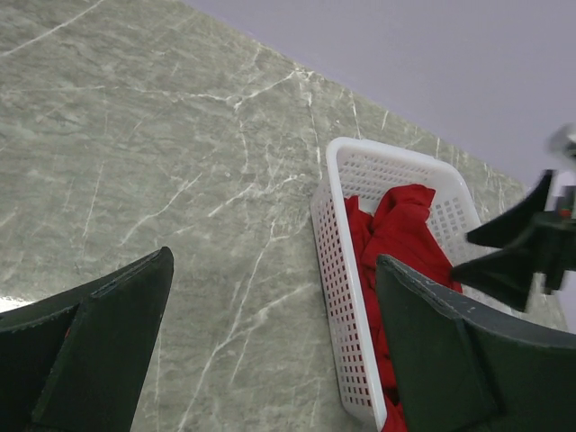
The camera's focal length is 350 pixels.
Q: Which has the larger depth value, pixel <270, 294> or pixel <376, 31>?
A: Pixel <376, 31>.
Q: Note to self: check how much farther pixel <259, 399> is from the camera than pixel <494, 364>.
A: 30.3 centimetres.
Q: How far away does pixel <322, 290> sit from the point where this was shot?
A: 45.9 centimetres.
Q: How much is the distance from pixel <259, 399> to pixel <322, 290>?
A: 15.3 centimetres.
Q: What distance separates pixel <436, 173> from the camera?
A: 52.5 centimetres.
Q: What depth would a depth sensor at the camera report for pixel <417, 97>?
A: 67.9 centimetres.
Q: How far would I have to move to get from pixel <494, 364> to pixel <436, 173> in a straight line?
A: 50.6 centimetres.
